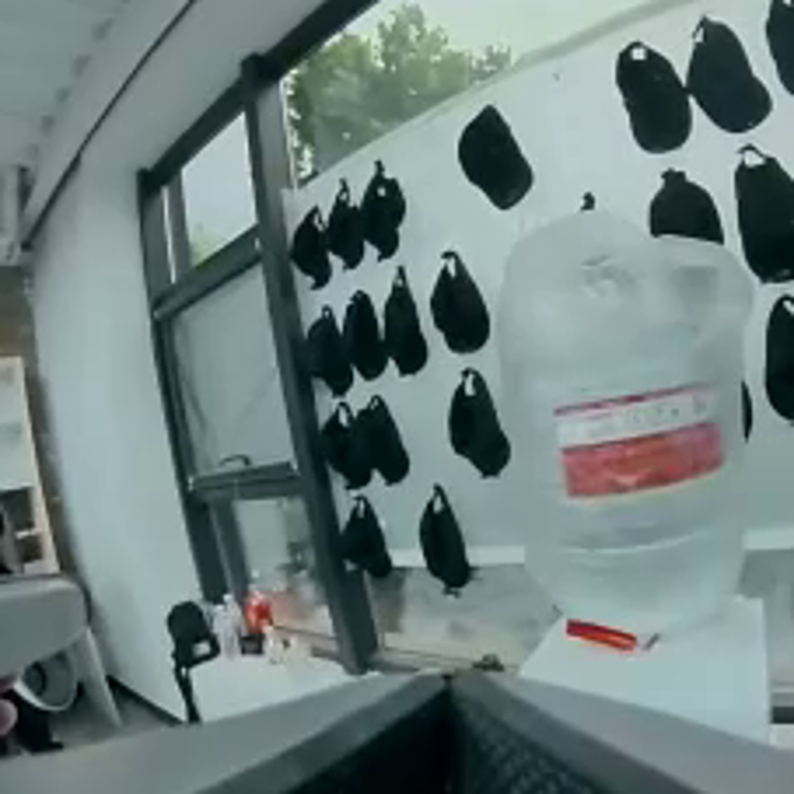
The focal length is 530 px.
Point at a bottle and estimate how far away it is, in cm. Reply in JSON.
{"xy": [620, 327], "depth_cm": 51.9}
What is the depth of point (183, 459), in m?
2.160
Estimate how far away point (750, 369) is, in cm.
98.6
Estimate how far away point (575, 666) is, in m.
0.595
